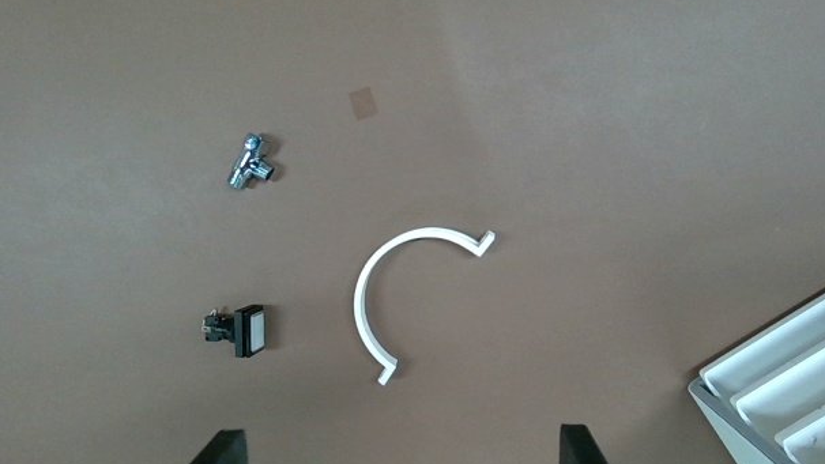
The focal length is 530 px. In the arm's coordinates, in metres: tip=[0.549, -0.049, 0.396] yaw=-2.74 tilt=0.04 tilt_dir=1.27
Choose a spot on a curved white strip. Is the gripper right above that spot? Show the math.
Curved white strip: at (477, 246)
Spot straight below the gripper: (440, 252)
Offset right in the image ≈ 0.039 m
Offset up in the image ≈ 0.007 m
Image right, in the arm's axes = (cos(yaw), sin(yaw)) = (cos(-2.74), sin(-2.74)) = (-0.920, -0.391)
Image up, in the arm's axes = (-sin(yaw), cos(yaw)) = (0.391, -0.920)
Move = offset right · image right + offset up · image up = 0.039 · (-0.920, -0.391) + 0.007 · (0.391, -0.920) = (-0.033, -0.022) m
Goal = tip + move = (0.549, -0.049) + (-0.033, -0.022) = (0.516, -0.071) m
Length of the move = √((-0.033)² + (-0.022)²) = 0.040 m
Lined up (within 0.02 m)? 0.040 ≥ 0.02, so no
